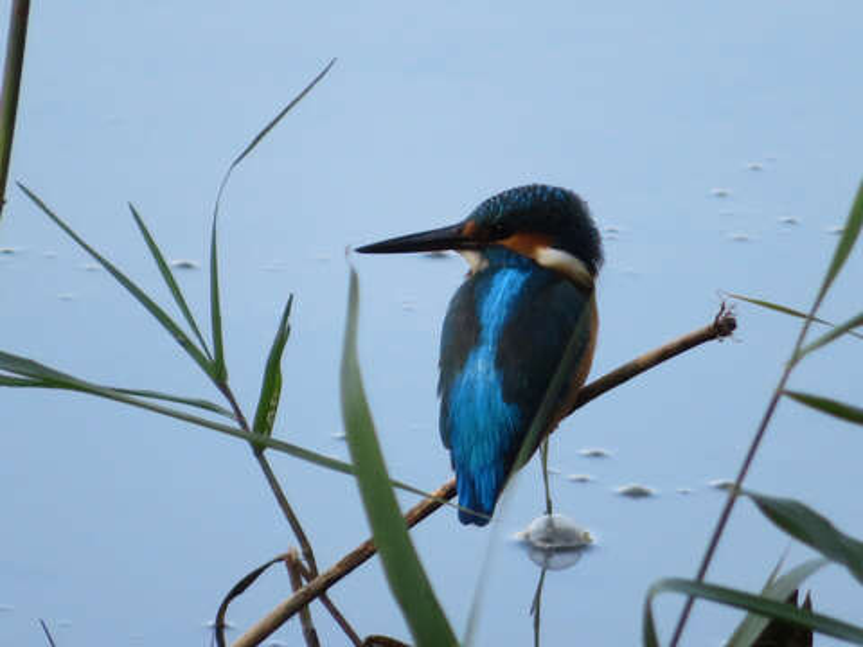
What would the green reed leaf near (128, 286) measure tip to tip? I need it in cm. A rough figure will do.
8 centimetres
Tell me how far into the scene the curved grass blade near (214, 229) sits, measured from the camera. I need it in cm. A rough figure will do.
63 centimetres
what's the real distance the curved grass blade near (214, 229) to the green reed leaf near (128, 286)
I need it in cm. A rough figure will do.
3 centimetres
